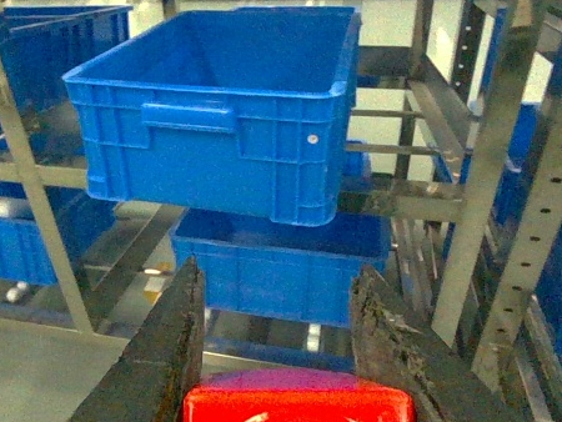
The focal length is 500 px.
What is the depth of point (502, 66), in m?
0.538
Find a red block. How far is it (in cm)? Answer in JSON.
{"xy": [297, 415], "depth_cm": 6.5}
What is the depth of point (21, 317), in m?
1.064
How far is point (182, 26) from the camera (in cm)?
90.2
